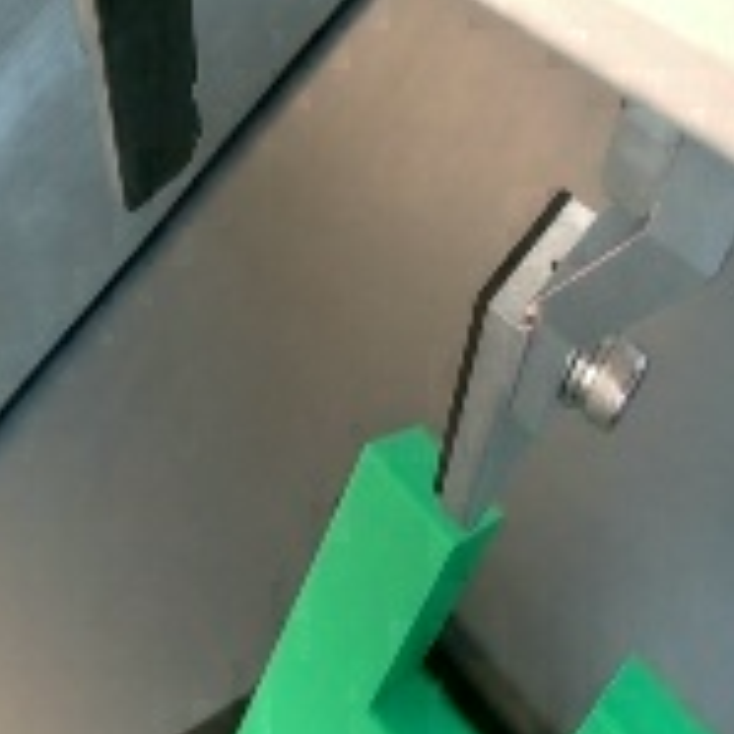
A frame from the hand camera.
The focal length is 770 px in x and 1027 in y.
deeper of the spot at pixel (362, 534) and the spot at pixel (411, 36): spot at pixel (411, 36)
the spot at pixel (411, 352) observed depth (mm): 312
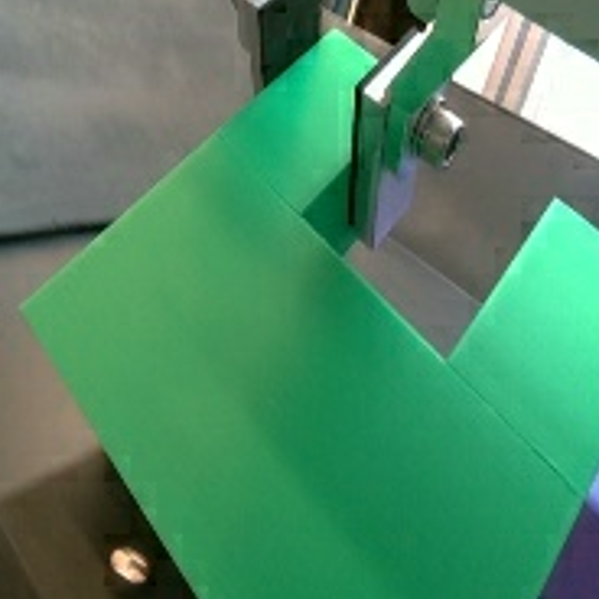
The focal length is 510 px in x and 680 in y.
deeper of the spot at pixel (79, 43) and the spot at pixel (535, 382): spot at pixel (79, 43)
the spot at pixel (359, 519) observed depth (mm): 89
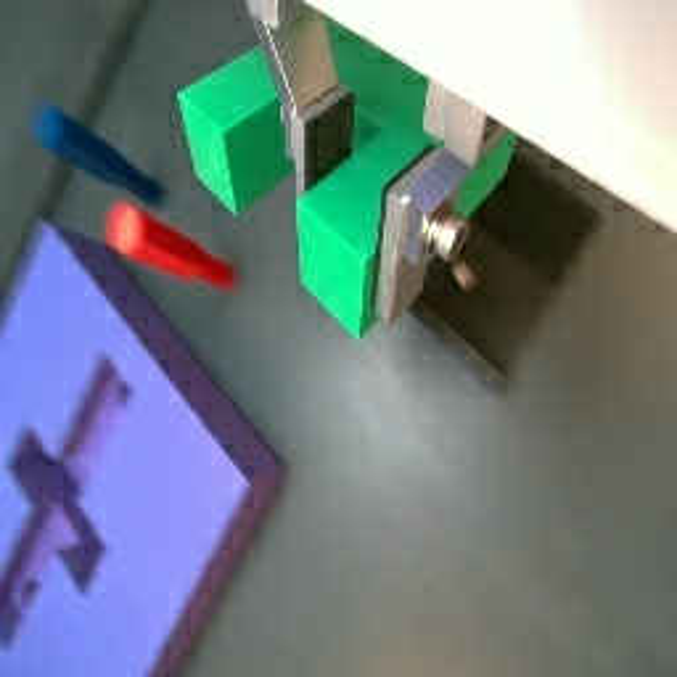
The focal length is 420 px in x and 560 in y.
deeper of the spot at pixel (331, 70) and the spot at pixel (429, 654): spot at pixel (429, 654)
the spot at pixel (83, 617) observed depth (mm): 283
